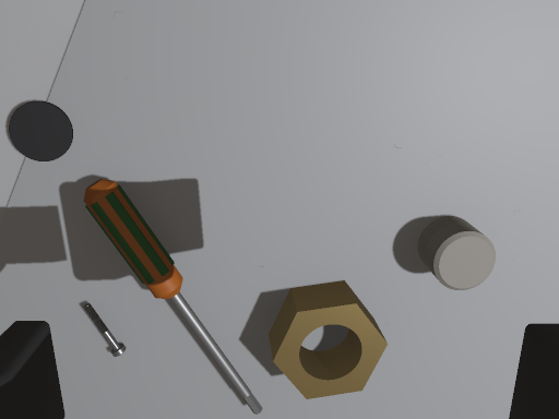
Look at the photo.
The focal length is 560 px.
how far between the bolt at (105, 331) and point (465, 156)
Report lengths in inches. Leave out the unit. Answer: 6.1
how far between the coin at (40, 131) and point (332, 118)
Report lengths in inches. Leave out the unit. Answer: 4.1
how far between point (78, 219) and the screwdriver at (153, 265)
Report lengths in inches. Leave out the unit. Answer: 1.3
